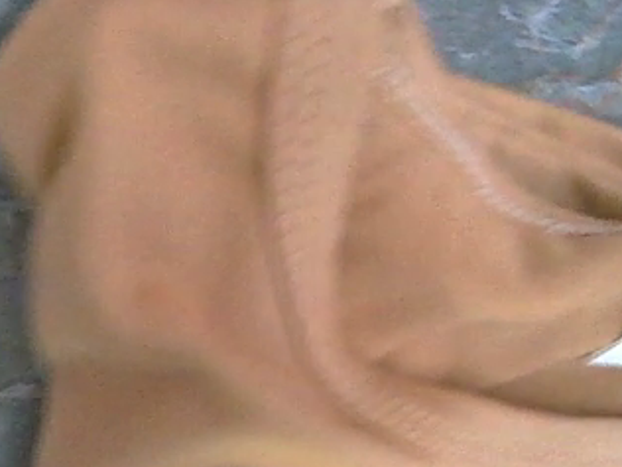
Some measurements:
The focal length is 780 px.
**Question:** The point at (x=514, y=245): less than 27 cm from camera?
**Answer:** Yes.

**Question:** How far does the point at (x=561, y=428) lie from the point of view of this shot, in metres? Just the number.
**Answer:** 0.147

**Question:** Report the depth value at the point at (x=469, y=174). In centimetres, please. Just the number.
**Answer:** 13.7

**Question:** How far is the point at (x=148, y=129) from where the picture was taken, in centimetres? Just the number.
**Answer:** 10.9

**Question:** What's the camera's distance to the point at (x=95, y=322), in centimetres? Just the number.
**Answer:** 11.0

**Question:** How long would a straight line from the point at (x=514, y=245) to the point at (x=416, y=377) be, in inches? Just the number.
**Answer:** 1.1

